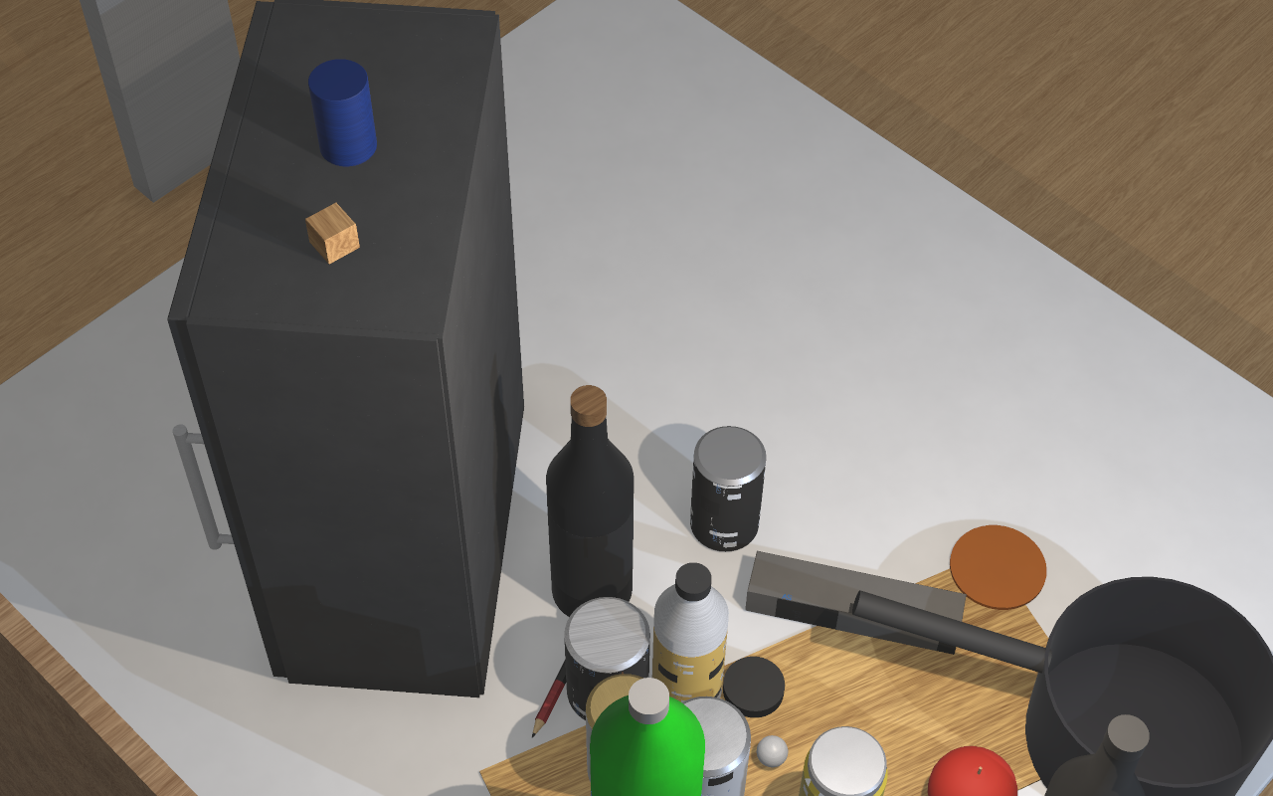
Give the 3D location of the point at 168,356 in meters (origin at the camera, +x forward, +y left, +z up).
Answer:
(2.010, 0.476, 0.042)

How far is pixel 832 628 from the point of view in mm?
1826

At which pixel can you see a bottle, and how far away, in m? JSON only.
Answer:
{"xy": [590, 509], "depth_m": 1.679}

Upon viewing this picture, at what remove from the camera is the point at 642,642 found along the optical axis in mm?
1693

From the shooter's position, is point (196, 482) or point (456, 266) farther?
point (196, 482)

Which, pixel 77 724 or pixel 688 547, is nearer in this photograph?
pixel 77 724

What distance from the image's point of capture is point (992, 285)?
2.074 m

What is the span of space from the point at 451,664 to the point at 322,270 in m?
0.476

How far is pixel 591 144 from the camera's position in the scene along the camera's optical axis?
218.7cm

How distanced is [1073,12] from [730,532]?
1709mm

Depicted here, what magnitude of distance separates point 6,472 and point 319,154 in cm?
65.2

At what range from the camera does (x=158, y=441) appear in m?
1.948

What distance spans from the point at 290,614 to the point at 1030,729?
65.4cm

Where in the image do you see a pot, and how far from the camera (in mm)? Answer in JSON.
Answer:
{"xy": [1135, 670], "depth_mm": 1801}

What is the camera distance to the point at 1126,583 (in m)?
1.730

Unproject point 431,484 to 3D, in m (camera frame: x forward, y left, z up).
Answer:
(1.505, 0.156, -0.066)

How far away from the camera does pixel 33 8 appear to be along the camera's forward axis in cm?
322.8

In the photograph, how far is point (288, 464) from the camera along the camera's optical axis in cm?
149.8

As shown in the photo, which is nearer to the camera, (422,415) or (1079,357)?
(422,415)
